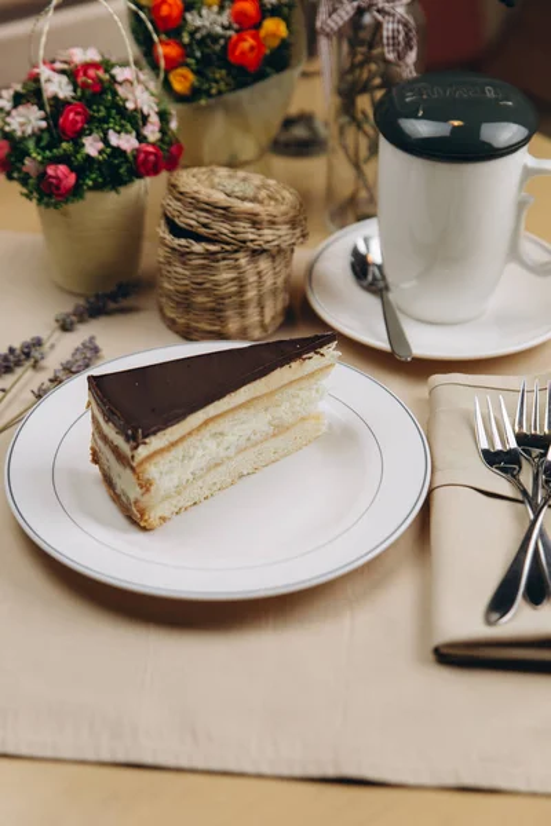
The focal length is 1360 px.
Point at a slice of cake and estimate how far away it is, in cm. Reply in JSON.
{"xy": [204, 421], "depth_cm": 66.6}
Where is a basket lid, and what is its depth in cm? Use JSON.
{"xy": [236, 207], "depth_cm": 74.1}
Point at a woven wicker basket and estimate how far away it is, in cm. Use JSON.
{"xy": [226, 253], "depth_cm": 74.7}
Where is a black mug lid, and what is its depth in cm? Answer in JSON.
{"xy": [456, 117], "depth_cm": 70.5}
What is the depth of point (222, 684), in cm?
58.9
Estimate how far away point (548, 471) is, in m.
0.657
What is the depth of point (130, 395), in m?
0.652
